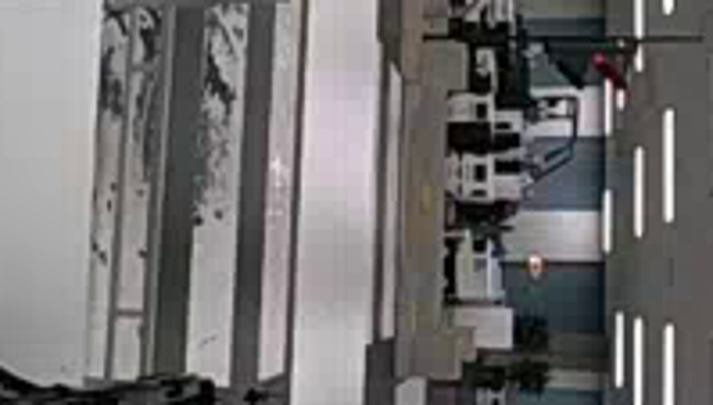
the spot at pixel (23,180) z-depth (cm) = 61
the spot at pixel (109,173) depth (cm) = 215
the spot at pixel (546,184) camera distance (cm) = 910
